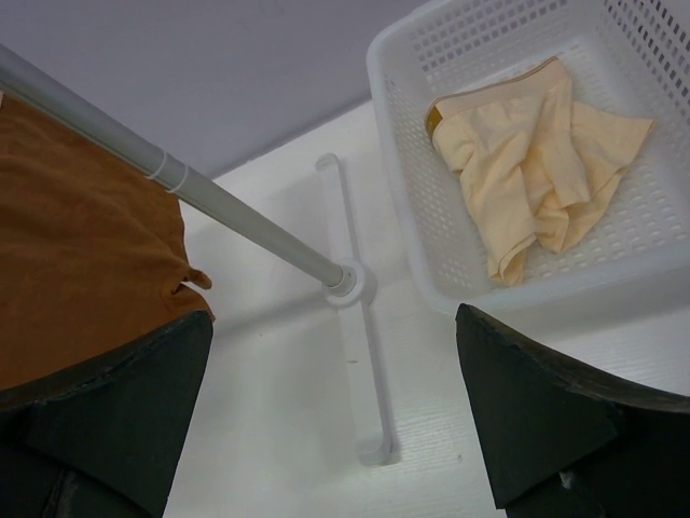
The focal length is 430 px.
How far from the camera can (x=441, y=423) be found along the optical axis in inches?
15.54

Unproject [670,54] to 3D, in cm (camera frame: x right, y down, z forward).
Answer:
(28.2, -18.1, 36.8)

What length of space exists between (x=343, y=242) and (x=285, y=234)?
0.133m

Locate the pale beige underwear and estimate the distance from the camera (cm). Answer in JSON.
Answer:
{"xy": [528, 162], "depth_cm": 40.3}

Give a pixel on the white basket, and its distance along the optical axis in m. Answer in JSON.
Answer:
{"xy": [381, 87], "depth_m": 0.441}

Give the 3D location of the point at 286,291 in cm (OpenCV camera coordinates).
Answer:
(-7.6, 3.7, 53.5)

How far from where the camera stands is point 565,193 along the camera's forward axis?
0.377 meters

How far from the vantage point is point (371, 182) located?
537mm

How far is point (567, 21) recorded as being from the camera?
461 mm

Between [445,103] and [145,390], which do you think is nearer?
[145,390]

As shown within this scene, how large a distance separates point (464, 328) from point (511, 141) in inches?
12.74

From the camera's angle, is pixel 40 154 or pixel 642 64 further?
pixel 642 64

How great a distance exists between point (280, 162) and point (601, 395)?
59.9cm

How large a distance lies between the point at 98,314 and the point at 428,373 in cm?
29.6

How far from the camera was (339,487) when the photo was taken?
415mm

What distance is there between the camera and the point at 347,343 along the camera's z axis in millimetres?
449

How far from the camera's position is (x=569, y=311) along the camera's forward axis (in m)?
0.381

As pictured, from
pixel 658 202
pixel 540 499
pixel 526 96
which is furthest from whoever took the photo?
pixel 526 96

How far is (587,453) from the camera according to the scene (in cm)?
6.8
